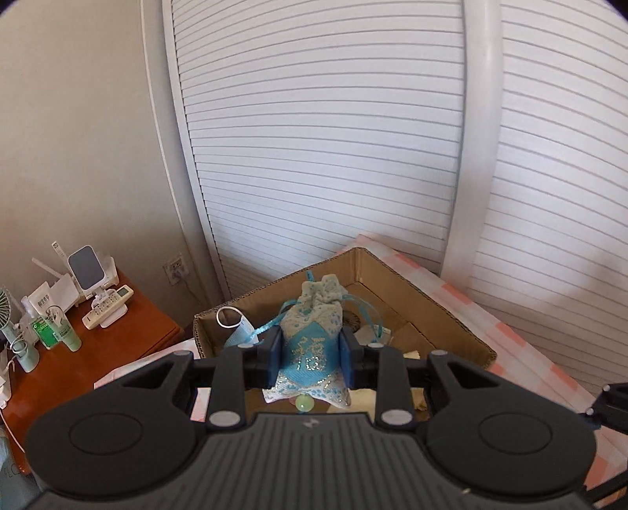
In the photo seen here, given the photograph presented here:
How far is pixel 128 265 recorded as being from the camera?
30.71 inches

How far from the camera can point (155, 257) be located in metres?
0.854

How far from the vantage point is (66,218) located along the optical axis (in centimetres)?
56.8

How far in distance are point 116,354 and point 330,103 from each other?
1.956ft

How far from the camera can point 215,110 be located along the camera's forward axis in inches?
24.64

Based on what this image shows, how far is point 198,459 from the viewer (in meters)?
0.045

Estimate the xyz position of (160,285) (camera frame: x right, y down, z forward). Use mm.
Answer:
(-508, 72, 899)

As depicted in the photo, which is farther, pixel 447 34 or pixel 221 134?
pixel 221 134

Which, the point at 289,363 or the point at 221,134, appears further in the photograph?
the point at 221,134

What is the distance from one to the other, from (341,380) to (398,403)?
0.070 meters

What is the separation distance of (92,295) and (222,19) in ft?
2.274

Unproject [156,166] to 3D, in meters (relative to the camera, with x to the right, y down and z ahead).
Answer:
(-0.458, -0.290, 0.753)

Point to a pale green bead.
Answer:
(304, 404)

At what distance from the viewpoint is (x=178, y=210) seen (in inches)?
33.93

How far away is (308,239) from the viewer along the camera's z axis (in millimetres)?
680

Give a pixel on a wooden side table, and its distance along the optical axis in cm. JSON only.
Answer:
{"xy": [98, 353], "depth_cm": 43.3}

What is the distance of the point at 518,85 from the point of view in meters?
0.244

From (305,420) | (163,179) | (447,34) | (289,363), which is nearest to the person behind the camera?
(305,420)

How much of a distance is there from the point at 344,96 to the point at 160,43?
60.5 centimetres
